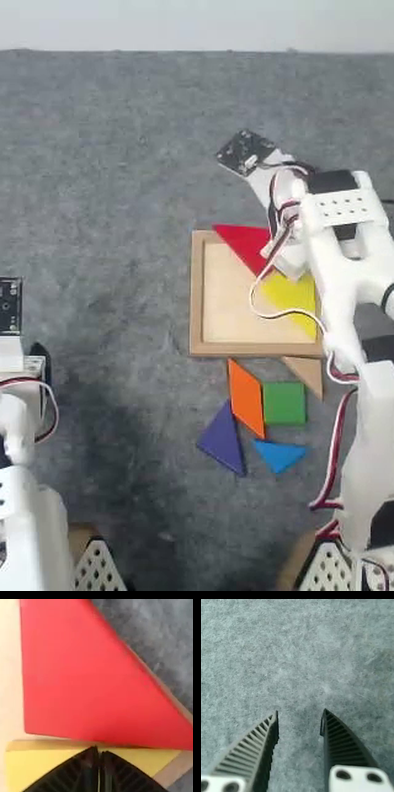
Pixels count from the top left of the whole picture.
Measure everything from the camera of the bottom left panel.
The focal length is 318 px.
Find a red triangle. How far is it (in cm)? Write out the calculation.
Position in the image: (81, 680)
Opposite edges: (24, 718), (118, 638)
Apparent span = √((118 - 24)² + (718 - 638)²) = 123 px
True span ≈ 4.4 cm
Depth = focal length × true span / apparent span = 318 × 4.4 / 123 = 11.4 cm
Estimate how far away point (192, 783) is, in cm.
14.3
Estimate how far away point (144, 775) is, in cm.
10.8
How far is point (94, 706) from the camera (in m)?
0.12
